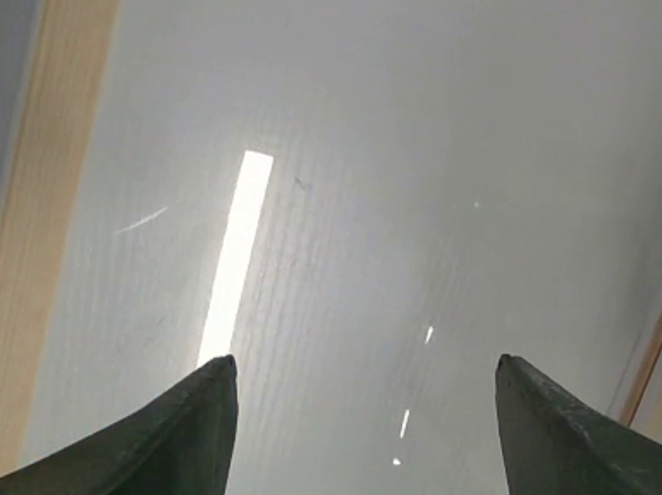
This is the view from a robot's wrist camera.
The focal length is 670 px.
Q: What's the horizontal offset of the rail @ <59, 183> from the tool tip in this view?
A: Left: 92 mm.
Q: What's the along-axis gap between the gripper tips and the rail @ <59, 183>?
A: 71 mm.
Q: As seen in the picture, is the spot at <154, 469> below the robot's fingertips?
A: Yes.
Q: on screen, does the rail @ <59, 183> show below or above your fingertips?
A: Above.
